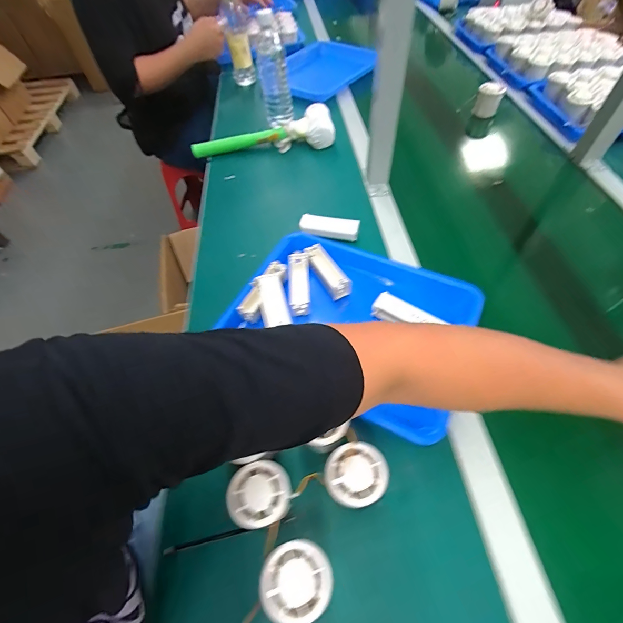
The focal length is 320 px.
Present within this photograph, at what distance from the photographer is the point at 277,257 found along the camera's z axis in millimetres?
549

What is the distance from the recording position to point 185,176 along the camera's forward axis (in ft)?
4.496

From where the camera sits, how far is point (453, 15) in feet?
3.817

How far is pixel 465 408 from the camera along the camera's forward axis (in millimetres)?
289

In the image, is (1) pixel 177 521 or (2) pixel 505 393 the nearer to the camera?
(2) pixel 505 393

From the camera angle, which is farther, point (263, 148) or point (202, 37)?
point (202, 37)

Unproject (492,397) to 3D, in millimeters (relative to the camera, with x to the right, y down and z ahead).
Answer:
(157, 75, 279)

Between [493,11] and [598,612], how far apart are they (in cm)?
138.0

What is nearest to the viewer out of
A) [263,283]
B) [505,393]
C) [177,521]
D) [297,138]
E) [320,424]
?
[320,424]

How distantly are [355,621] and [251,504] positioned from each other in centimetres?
14.6

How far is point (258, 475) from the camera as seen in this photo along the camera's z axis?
332 mm

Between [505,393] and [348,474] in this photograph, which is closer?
[505,393]

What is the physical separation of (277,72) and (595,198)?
0.735m

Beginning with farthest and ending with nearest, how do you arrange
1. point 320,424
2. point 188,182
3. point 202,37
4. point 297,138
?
point 188,182, point 202,37, point 297,138, point 320,424

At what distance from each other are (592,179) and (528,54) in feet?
1.376

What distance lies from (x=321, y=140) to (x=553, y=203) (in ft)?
1.888

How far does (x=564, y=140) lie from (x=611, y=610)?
0.789m

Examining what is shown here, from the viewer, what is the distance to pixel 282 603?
276 millimetres

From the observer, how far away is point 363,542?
0.337 meters

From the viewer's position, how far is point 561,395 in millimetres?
280

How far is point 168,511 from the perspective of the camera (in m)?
0.361

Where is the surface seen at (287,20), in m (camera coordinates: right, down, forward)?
(-0.076, -0.900, 0.994)

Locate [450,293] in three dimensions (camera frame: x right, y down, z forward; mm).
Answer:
(212, -27, 491)
